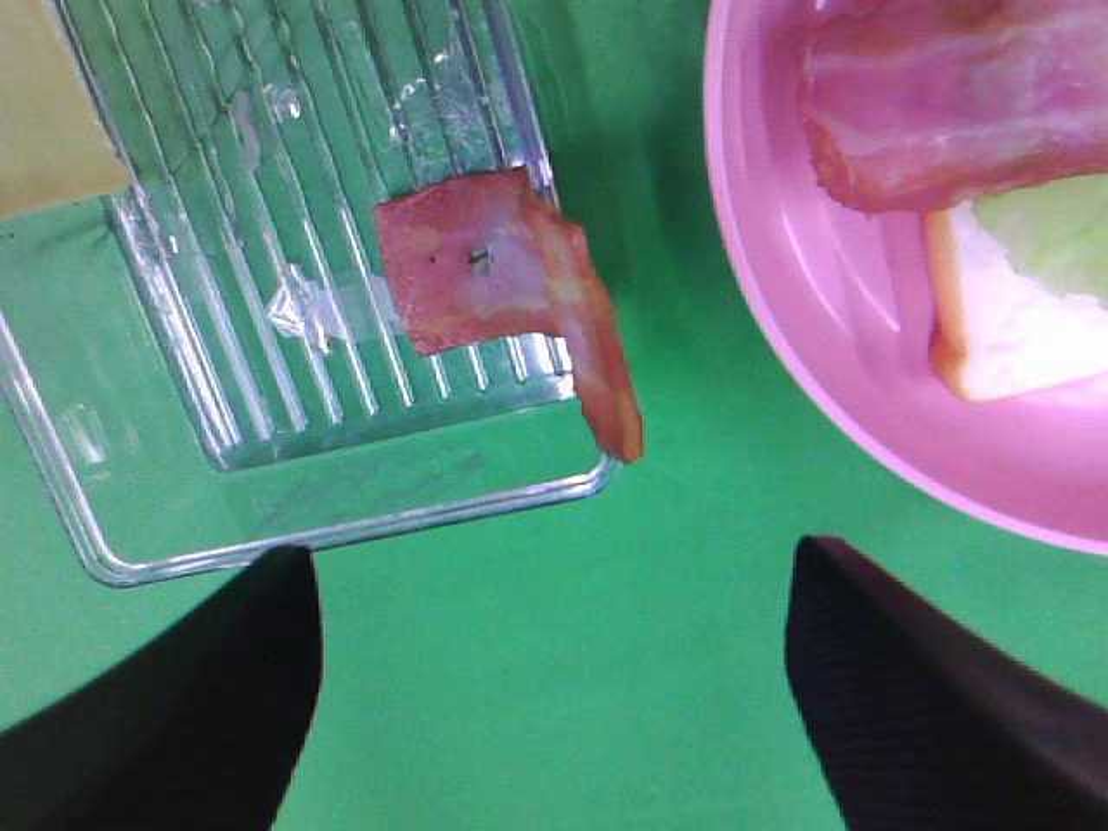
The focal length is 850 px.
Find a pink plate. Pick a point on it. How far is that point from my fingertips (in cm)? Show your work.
Where the fingertips would meet: pixel (549, 602), depth ≈ 12.1 cm
Pink plate: pixel (833, 277), depth ≈ 20.3 cm
Forward = object depth - fingertip depth = 20.3 - 12.1 = 8.2 cm
Right of the fingertips ≈ 6.7 cm
Down from the fingertips ≈ -5.5 cm
Straight-line distance = sqrt(forward^2 + right^2 + down^2) = sqrt(8.2^2 + 6.7^2 + (-5.5)^2) = 11.9 cm
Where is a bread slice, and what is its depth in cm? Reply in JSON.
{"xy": [1013, 333], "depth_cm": 18.9}
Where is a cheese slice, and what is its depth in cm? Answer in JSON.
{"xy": [59, 160], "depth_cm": 21.1}
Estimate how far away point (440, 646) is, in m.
0.263
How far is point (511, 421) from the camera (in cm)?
23.7
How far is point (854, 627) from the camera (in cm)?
9.9
